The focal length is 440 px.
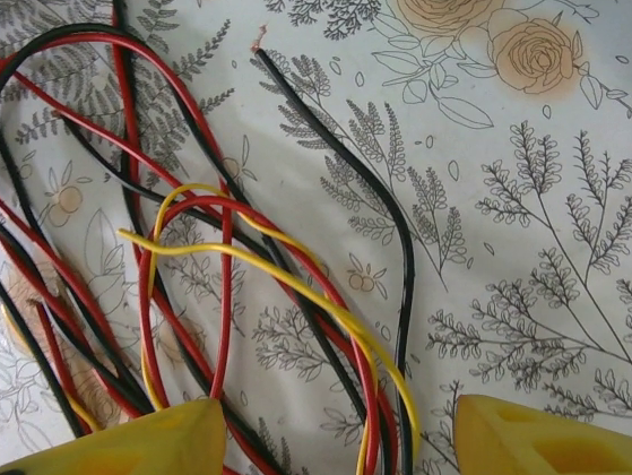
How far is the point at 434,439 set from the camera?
0.141 metres

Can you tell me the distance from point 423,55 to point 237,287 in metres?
0.107

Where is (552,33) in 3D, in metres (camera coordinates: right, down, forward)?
(0.082, -0.071, 0.150)

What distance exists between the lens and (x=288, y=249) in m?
0.146

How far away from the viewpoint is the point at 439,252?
0.148 meters

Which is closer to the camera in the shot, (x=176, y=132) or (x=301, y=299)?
(x=301, y=299)

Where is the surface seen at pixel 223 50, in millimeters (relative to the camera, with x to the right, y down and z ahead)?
(-36, -72, 173)

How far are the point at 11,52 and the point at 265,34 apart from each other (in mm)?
111

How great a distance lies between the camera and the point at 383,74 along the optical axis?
160 millimetres

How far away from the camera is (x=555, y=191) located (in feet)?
0.471

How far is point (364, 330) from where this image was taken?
12.9 cm

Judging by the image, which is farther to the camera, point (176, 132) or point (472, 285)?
point (176, 132)

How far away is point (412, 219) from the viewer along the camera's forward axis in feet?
0.497

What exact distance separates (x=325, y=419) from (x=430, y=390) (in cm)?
3.7

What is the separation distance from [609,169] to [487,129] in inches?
1.64

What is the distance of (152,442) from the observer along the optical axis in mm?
72

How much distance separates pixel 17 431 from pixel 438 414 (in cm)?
15.8

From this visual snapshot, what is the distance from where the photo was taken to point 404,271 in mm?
149

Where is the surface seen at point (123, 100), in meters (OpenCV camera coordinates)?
(-0.073, -0.053, 0.173)

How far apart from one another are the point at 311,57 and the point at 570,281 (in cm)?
12.0
